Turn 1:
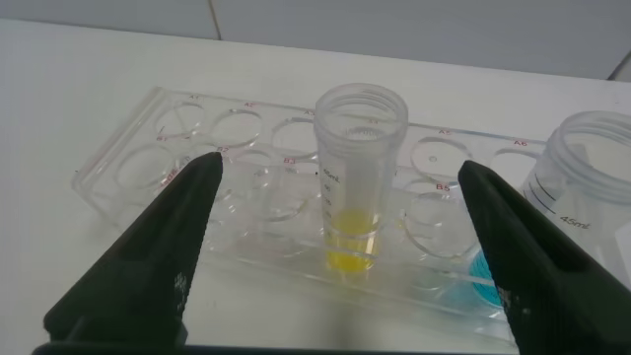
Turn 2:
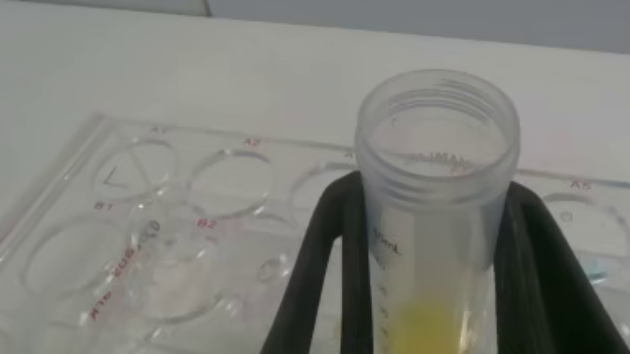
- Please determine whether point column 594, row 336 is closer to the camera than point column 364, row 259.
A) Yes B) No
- A
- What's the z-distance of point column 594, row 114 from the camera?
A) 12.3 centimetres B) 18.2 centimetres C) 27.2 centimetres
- C
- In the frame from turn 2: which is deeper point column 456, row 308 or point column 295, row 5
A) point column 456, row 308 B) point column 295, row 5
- B
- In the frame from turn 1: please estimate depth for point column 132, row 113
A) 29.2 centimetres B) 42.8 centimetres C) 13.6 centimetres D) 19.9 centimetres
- A
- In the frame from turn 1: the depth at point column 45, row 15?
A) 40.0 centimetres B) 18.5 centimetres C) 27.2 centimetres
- A
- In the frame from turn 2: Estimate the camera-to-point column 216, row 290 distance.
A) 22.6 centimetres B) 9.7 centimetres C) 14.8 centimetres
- A
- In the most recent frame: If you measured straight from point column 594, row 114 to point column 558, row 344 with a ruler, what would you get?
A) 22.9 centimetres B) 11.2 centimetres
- A
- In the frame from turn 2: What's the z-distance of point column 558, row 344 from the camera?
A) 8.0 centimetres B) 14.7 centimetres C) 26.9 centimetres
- A
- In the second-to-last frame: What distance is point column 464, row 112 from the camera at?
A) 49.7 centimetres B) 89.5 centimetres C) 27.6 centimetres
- C
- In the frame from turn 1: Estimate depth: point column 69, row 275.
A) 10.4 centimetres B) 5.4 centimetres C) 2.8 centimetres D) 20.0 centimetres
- D
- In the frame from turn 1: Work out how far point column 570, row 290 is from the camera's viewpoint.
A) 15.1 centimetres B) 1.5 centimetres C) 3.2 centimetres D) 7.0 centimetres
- D
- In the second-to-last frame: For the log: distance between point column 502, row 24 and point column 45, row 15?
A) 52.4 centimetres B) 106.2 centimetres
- A
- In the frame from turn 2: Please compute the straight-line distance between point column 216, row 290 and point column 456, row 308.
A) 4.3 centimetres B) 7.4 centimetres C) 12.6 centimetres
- C
